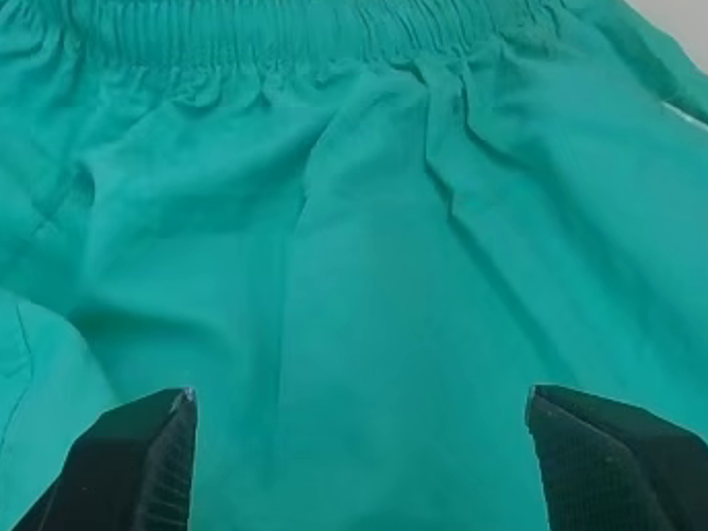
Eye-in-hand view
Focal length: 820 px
less depth (the spot at (680,529) vs the spot at (287,301)): the spot at (680,529)
range the spot at (178,159) to the spot at (287,301): 5.5 centimeters
estimated depth of the spot at (194,99): 22.7 centimeters
